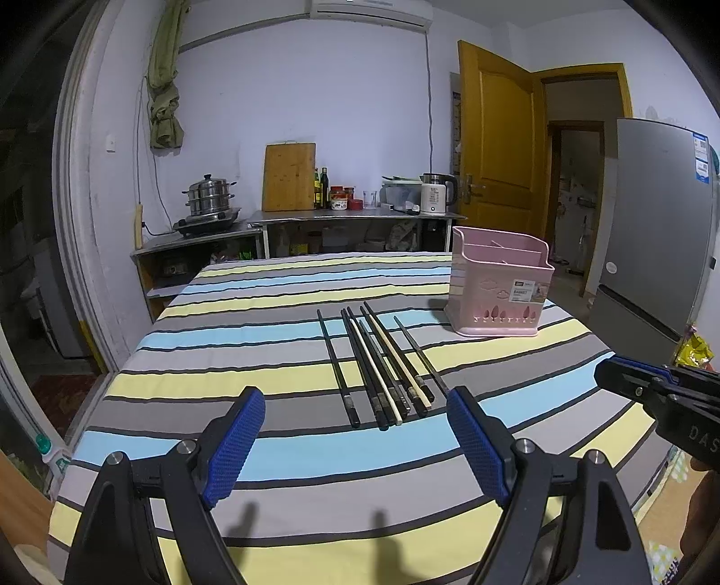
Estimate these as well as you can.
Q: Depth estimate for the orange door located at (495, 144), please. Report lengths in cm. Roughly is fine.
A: 135 cm
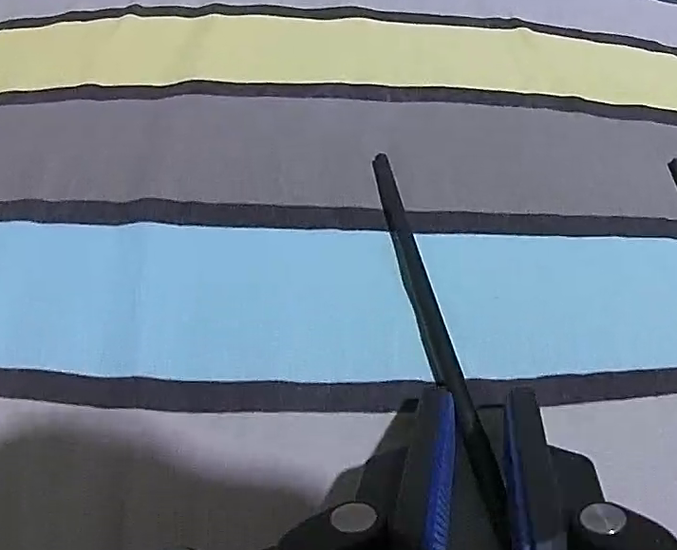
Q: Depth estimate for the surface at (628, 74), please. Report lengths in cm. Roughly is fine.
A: 20 cm
